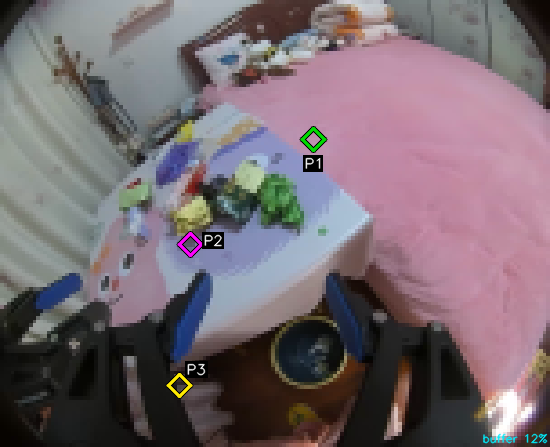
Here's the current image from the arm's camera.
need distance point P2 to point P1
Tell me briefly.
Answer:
The distance is about 0.469 metres.
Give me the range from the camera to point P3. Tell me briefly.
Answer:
That's 0.548 metres.
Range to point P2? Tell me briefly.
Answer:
0.356 metres or so.
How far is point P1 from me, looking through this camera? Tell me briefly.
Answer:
0.611 metres from the camera.
